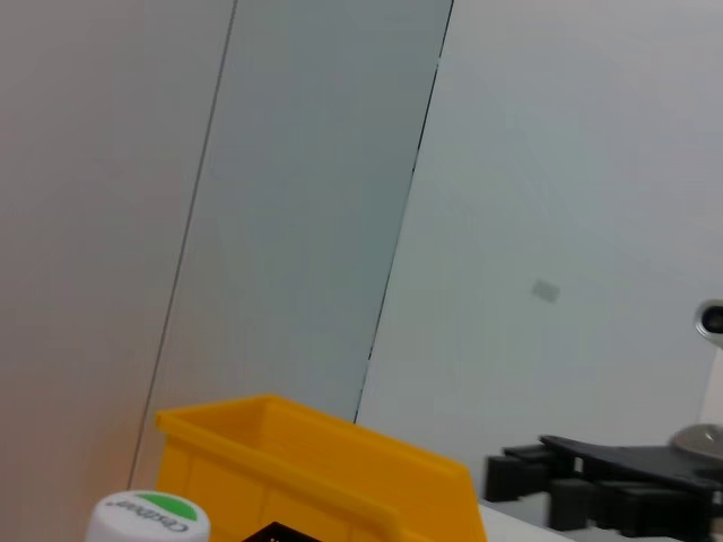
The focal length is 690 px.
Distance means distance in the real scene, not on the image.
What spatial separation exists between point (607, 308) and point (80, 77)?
2.148 feet

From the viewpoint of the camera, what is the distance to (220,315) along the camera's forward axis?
601 millimetres

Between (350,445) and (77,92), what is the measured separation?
1.056ft

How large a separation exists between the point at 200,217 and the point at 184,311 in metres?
0.077

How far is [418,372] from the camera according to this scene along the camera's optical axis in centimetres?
90.4

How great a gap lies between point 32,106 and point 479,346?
0.624 m

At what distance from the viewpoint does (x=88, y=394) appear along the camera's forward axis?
0.488 meters

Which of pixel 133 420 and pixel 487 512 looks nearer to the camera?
pixel 133 420

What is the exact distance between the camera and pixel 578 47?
0.863m

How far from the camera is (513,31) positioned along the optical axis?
2.906 feet

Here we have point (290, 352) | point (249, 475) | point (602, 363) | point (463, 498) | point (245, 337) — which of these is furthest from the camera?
point (602, 363)

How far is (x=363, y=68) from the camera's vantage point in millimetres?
728

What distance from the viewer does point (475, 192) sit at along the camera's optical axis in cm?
89.2

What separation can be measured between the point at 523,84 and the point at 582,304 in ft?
0.946

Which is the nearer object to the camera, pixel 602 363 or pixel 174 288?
pixel 174 288

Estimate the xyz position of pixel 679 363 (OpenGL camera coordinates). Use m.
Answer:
(0.385, -0.105, -0.821)

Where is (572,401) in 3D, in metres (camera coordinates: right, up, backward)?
(0.269, -0.156, -0.851)

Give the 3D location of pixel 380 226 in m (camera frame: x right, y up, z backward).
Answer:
(0.033, 0.060, -0.853)

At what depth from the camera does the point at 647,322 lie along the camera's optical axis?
83.1 centimetres

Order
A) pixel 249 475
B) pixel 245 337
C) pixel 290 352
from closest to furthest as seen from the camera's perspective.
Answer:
pixel 249 475
pixel 245 337
pixel 290 352

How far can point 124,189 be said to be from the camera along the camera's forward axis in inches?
18.69

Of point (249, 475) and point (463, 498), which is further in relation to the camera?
point (463, 498)

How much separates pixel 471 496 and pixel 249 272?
271mm
